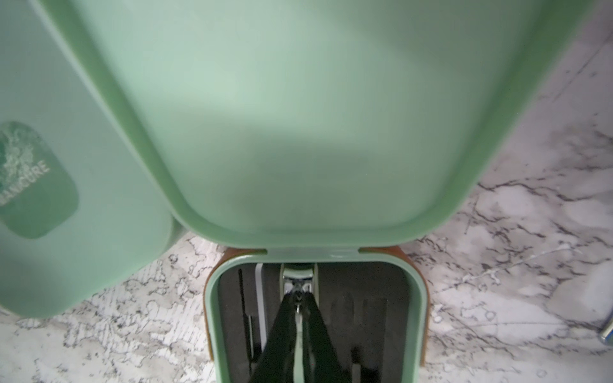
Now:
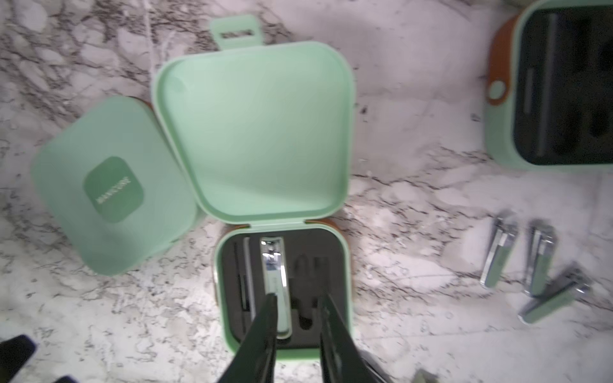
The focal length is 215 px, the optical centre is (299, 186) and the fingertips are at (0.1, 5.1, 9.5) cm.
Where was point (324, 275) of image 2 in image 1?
[376, 322]
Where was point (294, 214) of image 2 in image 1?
[341, 238]
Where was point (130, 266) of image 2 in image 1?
[62, 308]
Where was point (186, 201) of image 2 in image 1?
[155, 208]
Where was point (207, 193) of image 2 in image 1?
[188, 195]
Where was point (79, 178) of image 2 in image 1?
out of view
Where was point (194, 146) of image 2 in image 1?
[157, 115]
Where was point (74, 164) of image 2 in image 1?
out of view
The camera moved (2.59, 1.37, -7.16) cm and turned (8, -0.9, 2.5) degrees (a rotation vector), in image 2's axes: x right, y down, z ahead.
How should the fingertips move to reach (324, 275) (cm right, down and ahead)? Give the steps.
Match in image 1: (376, 322)
Lens distortion: small
With the camera's turn undone = (376, 322) rotated by (-8, 0.9, -2.5) degrees = (396, 365)
Parallax in y = 365 - 275 = 90 px
Pixels from centre = 365 - 186 = 179 px
Depth = (focal length × move down - pixels from centre × move ahead) / parallax = (215 × 1.37 - 179 × (-7.16)) / 90 = (294.55 - (-1281.64)) / 90 = 1576.19 / 90 = 17.5 cm
Right of the camera ≈ 2.1 cm
Down from the camera ≈ 6.8 cm
Offset = (right, down, depth) - fingertips = (2.1, 6.8, 17.5) - (0.1, 5.1, 9.5) = (2.0, 1.7, 8.0) cm
Is that point where the fingertips would close? no
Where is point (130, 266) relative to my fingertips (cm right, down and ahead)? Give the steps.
Match in image 1: (62, 308)
Lens distortion: small
With the camera's turn undone = (62, 308) rotated by (-8, 0.9, -2.5) degrees = (53, 360)
Parallax in y = 360 - 266 = 94 px
Pixels from centre = 360 - 186 = 174 px
Depth = (focal length × move down - pixels from centre × move ahead) / parallax = (215 × 1.37 - 174 × (-7.16)) / 94 = (294.55 - (-1245.84)) / 94 = 1540.39 / 94 = 16.4 cm
Right of the camera ≈ -12.9 cm
Down from the camera ≈ 5.7 cm
Offset = (right, down, depth) - fingertips = (-12.9, 5.7, 16.4) - (0.1, 5.1, 9.5) = (-13.0, 0.6, 6.9) cm
Is that point where the fingertips would close? no
